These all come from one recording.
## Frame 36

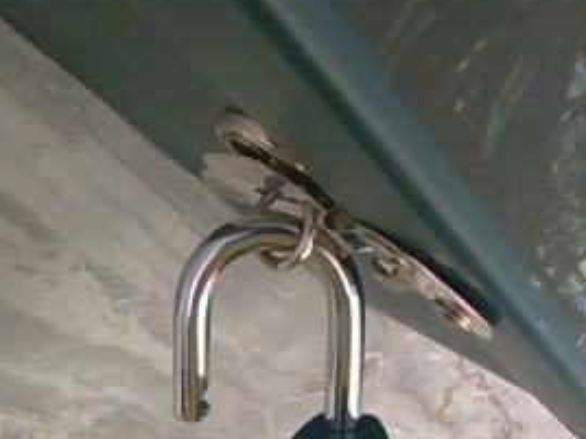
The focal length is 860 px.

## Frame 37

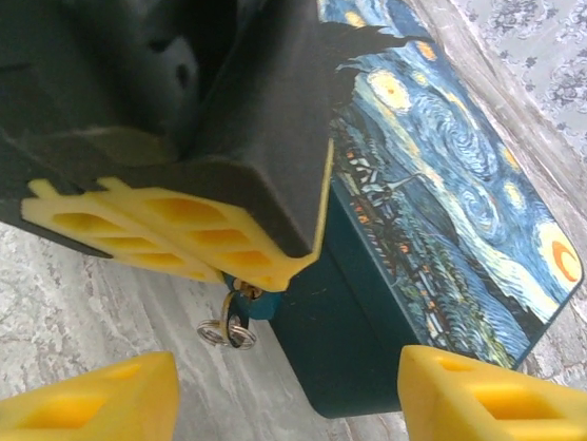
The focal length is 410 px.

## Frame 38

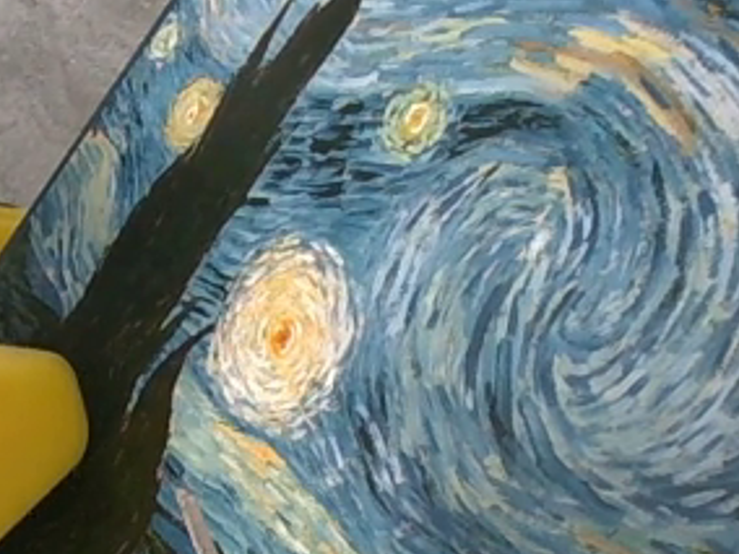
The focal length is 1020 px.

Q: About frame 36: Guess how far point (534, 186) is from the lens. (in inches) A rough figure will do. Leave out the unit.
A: 3
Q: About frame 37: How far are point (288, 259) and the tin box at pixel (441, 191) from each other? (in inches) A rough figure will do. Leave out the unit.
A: 4
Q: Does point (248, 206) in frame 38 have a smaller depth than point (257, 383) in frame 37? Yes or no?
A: yes
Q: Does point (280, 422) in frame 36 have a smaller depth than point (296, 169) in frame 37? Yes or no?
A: no
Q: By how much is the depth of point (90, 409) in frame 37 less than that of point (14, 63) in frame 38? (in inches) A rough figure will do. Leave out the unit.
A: 11
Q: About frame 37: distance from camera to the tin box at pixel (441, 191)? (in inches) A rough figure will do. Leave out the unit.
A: 6
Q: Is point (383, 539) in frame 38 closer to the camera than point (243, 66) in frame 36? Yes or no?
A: no
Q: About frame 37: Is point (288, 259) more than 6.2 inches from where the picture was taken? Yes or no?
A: no
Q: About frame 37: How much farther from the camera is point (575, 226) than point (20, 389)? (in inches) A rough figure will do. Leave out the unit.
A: 11
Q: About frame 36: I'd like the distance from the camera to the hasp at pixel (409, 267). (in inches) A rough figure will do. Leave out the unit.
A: 3
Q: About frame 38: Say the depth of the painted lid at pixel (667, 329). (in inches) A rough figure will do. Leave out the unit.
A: 4
